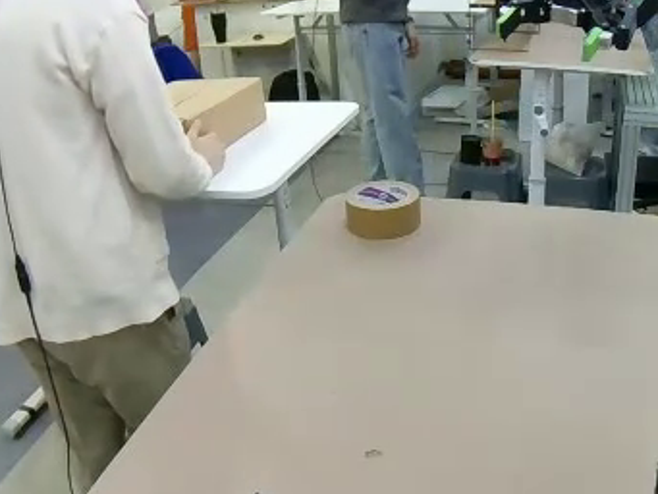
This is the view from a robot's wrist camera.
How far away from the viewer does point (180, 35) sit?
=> Roughly 473.0 cm.
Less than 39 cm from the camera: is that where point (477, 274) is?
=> No.
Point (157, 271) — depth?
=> Roughly 108.5 cm.
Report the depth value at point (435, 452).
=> Roughly 61.2 cm.
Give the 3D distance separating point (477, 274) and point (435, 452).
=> Roughly 33.2 cm.
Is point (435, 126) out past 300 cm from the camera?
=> Yes.
